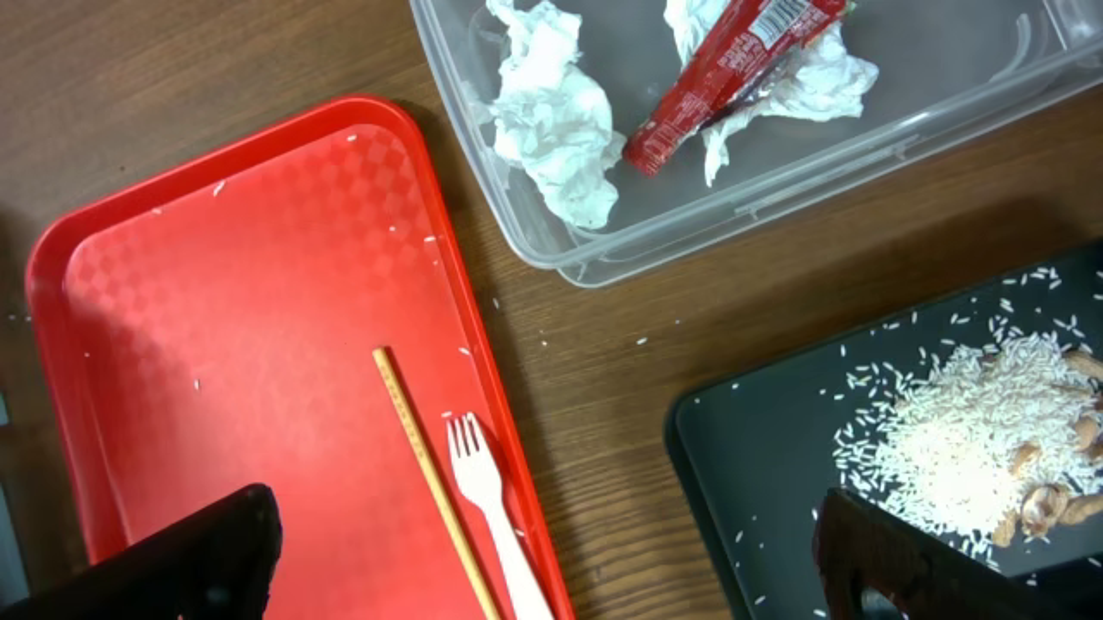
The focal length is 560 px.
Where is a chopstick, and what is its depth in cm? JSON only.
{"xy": [381, 355], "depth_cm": 34.8}
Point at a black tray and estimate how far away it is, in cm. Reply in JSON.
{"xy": [748, 431], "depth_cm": 31.5}
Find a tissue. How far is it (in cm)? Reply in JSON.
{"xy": [557, 140], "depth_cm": 29.5}
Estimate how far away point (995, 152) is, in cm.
30.4
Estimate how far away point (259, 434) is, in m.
0.36
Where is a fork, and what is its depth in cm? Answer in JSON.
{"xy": [473, 458], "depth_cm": 33.2}
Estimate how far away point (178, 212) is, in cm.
37.7
